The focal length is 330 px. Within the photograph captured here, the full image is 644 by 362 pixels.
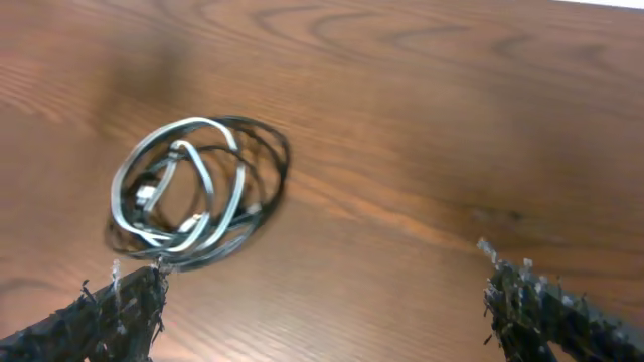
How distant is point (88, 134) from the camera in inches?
17.81

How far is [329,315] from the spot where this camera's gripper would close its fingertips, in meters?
0.237

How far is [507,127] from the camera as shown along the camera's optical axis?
35.4 centimetres

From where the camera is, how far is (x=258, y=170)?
1.264ft

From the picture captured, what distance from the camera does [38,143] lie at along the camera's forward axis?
46.2 cm

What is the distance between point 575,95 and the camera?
1.165 ft

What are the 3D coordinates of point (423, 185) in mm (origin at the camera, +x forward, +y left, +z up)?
(345, -110, -7)

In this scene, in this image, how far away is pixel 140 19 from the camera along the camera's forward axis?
53.0 centimetres

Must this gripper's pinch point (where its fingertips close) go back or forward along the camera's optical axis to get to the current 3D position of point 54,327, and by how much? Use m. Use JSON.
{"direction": "back", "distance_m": 0.032}

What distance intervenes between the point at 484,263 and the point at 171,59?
486mm

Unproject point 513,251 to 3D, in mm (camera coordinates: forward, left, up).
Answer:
(305, -183, -68)

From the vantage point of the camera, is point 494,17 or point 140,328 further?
point 494,17

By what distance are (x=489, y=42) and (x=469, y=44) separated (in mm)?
23

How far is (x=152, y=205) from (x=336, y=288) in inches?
9.45

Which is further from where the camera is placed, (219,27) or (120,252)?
(219,27)

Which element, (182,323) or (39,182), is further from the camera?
(39,182)

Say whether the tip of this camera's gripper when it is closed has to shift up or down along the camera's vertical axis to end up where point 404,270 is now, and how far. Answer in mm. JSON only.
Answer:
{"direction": "down", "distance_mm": 54}

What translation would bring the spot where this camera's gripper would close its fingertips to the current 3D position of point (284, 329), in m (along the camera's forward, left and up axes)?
(0.219, 0.033, -0.110)

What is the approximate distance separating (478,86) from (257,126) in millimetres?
268

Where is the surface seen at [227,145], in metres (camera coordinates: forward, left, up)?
(0.406, 0.113, 0.042)

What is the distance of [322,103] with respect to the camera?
407mm

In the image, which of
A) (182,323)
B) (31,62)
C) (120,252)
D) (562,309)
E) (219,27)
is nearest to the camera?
(562,309)

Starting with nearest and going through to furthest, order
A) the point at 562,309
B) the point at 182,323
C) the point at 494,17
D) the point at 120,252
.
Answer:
the point at 562,309 → the point at 182,323 → the point at 120,252 → the point at 494,17

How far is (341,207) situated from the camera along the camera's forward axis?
0.350 m

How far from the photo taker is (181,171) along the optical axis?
0.403 meters

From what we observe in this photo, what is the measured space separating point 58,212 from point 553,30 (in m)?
0.654

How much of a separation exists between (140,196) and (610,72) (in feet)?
1.828
